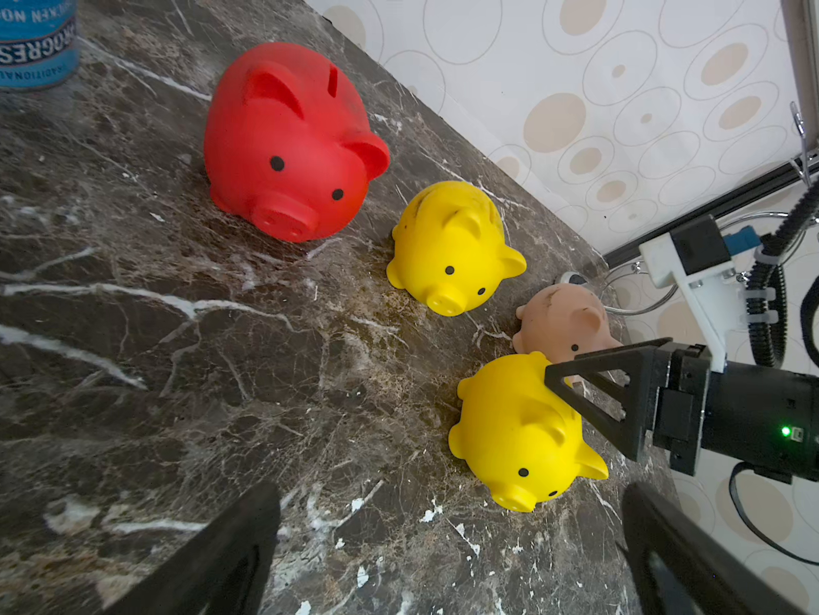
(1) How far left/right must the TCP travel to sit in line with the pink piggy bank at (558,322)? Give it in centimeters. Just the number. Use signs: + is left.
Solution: -12.4
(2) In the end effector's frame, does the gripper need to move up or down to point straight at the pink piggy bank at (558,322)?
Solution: down
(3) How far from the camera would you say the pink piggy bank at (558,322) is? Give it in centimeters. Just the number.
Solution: 38.6
